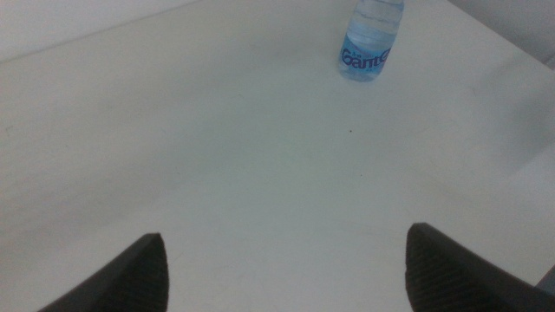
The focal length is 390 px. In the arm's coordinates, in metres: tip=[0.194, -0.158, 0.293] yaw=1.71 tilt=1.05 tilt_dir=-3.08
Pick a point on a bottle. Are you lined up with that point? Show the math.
Bottle: at (368, 39)
Spot straight below the gripper: below the image
Gap right in the image ≈ 0.135 m
Gap up in the image ≈ 0.373 m
Image right, in the arm's axes = (cos(yaw), sin(yaw)) = (cos(1.71), sin(1.71)) = (-0.139, 0.990)
Image up, in the arm's axes = (-sin(yaw), cos(yaw)) = (-0.990, -0.139)
Move = gap right × image right + gap up × image up = 0.135 × (-0.139, 0.990) + 0.373 × (-0.990, -0.139) = (-0.388, 0.082) m
New position = tip + move = (0.194, -0.158) + (-0.388, 0.082) = (-0.194, -0.076) m
Distance to move = √((-0.388)² + 0.082²) = 0.397 m
Lined up (within 0.02 m)? 0.397 ≥ 0.02, so no
